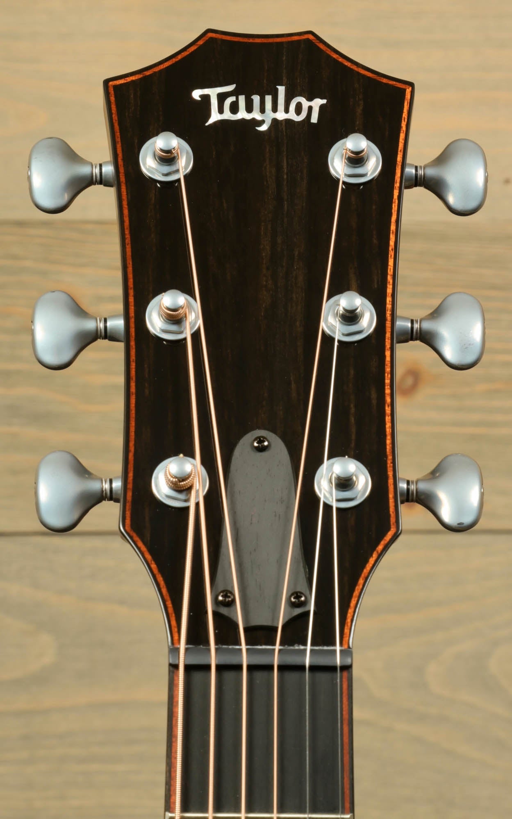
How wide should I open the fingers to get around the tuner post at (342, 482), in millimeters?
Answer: I'd put it at 14 mm.
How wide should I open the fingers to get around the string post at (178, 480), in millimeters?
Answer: I'd put it at 14 mm.
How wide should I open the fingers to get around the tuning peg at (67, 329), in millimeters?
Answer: I'd put it at 18 mm.
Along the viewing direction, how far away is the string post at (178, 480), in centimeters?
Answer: About 44.0 cm.
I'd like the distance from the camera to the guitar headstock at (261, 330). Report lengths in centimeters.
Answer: The camera is 45.8 cm from the guitar headstock at (261, 330).
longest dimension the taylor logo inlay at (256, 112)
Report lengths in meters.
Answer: Roughly 0.032 m at its longest.
